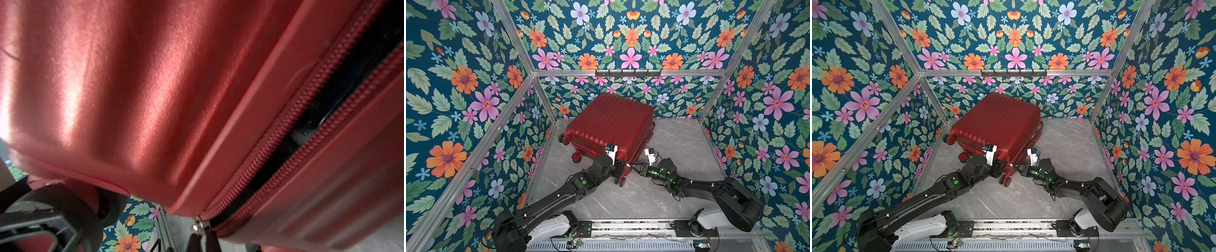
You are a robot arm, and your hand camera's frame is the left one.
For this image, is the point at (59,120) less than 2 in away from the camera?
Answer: No
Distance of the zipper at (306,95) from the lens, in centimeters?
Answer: Somewhere near 6.2 cm.
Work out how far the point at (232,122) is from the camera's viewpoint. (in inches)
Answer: It's about 2.7 in away.
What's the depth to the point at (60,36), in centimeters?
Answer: I'd estimate 6.1 cm.
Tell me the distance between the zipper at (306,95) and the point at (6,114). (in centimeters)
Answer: Straight line: 10.8 cm.
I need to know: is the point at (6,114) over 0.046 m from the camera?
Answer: Yes
